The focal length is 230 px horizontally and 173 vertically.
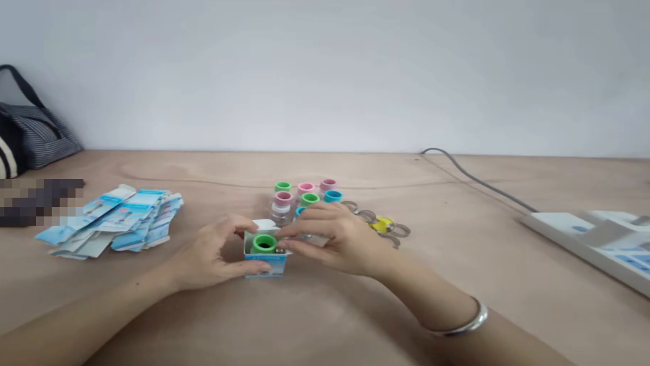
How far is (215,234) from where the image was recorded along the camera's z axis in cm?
22.6

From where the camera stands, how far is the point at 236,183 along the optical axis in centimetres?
45.2

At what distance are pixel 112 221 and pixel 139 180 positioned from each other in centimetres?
19.7

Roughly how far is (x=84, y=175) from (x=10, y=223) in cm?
18.5

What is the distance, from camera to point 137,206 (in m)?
0.290

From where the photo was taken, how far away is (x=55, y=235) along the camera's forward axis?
0.215m

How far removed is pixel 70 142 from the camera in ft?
1.362

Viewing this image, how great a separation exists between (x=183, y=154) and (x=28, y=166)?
14.14 inches

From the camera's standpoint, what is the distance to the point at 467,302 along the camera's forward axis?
0.802 ft

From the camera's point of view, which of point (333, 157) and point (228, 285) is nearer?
point (228, 285)

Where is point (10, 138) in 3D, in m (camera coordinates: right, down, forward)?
(-0.635, -0.118, 0.295)

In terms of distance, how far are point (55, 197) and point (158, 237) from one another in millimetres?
290

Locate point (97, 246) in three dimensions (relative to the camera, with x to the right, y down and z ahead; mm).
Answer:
(-302, 119, 241)

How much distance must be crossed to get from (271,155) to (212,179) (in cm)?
22.2

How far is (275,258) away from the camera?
257 mm

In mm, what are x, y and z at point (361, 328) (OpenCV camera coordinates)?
(32, 195, 269)

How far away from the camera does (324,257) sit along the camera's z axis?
239mm

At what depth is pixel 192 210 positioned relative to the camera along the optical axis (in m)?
0.356

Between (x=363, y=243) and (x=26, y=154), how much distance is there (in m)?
0.707
